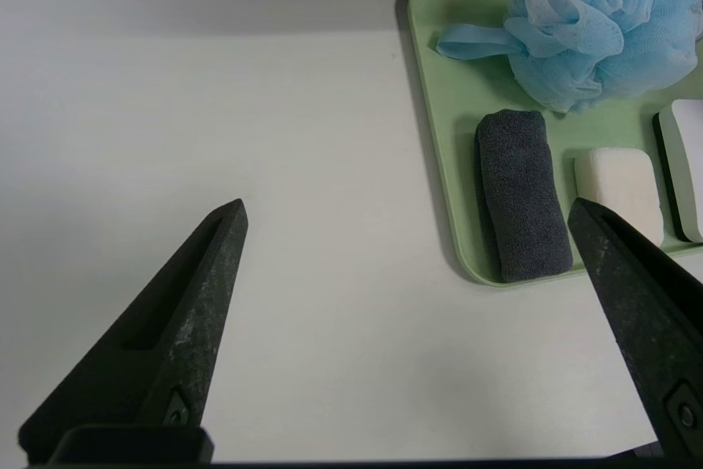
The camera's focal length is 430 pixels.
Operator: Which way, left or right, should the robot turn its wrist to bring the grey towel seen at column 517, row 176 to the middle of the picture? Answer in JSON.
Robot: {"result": "right"}
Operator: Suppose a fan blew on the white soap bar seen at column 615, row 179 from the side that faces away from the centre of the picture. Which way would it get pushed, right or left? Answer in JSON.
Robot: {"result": "left"}
